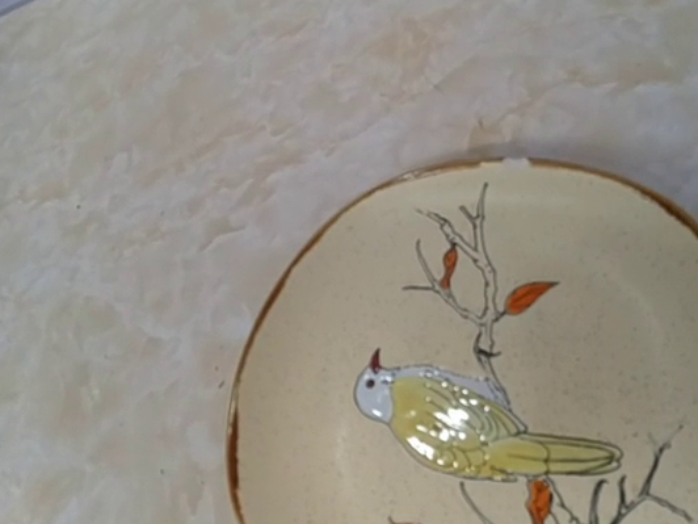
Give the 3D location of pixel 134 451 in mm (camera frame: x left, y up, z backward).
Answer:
(103, -90, -306)

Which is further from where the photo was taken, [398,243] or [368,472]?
[398,243]

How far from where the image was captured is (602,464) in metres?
0.217

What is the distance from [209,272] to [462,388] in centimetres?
14.6

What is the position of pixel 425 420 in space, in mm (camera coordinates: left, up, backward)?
(-29, -60, -248)

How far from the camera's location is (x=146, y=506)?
29.2 cm

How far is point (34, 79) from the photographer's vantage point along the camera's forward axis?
470mm

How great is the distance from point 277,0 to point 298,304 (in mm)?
214

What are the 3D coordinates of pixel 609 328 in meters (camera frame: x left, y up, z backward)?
(-0.095, -0.024, -0.233)

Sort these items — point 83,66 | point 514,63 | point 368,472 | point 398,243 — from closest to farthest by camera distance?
point 368,472 → point 398,243 → point 514,63 → point 83,66

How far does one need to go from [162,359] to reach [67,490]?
0.275 feet

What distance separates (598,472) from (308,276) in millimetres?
137

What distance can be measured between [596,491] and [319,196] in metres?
0.183

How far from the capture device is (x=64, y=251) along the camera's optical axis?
0.379 m

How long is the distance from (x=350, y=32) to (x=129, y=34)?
0.178m

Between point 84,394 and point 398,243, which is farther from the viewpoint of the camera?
point 84,394

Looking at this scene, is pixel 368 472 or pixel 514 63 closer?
pixel 368 472

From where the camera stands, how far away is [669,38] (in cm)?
28.1

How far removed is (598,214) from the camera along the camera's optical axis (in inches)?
9.62

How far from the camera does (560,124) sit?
28.6cm

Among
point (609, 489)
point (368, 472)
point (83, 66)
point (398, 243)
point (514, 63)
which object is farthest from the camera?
point (83, 66)

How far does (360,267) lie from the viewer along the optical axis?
10.93 inches

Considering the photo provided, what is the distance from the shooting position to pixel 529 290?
252mm
